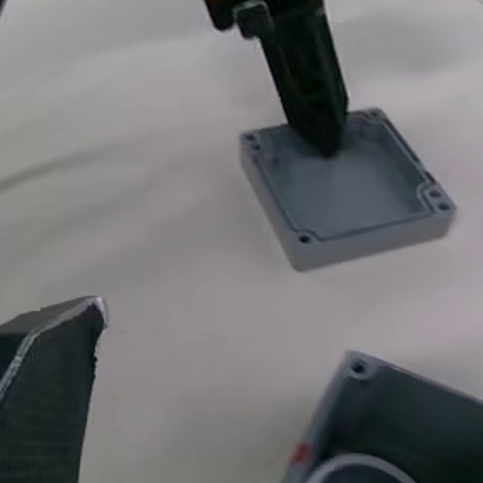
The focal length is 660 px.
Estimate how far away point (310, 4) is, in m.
0.248
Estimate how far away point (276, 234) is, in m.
0.268
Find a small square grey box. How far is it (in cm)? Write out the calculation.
Location: (363, 201)
Edges: (262, 205), (421, 166)
Size in pixels = sqrt((421 - 262)^2 + (205 - 166)^2) = 164 px
Real size: about 7.1 cm
Depth = focal length * real size / size in pixels = 660 * 7.1 / 164 = 28.6 cm
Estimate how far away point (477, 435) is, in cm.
18.3
